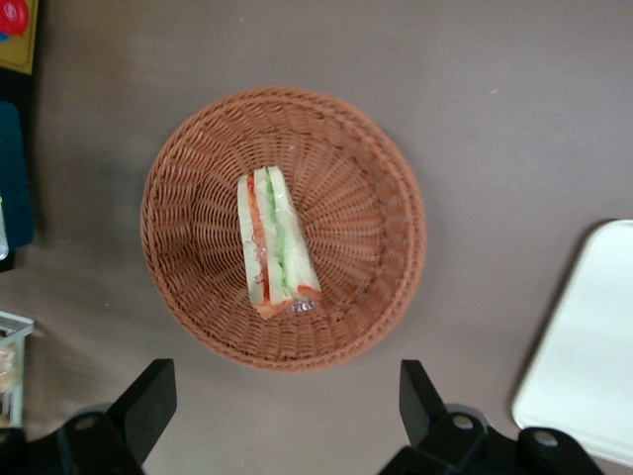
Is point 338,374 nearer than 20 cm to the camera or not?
no
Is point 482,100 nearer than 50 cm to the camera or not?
yes
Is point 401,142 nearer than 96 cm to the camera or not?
yes
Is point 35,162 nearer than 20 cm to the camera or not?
no
